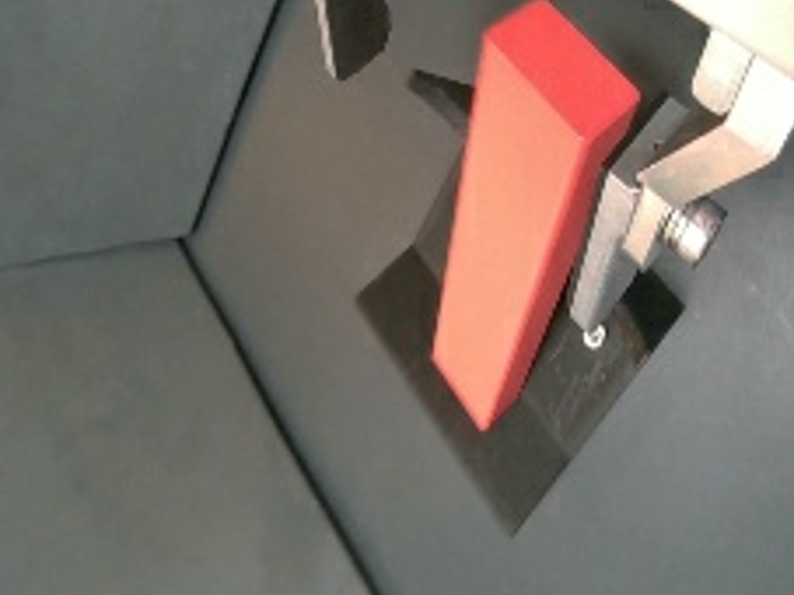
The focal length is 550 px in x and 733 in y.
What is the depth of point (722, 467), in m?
0.236
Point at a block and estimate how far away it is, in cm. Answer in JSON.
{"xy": [547, 110], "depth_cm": 14.8}
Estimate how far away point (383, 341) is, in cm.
28.4
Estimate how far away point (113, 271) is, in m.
0.416
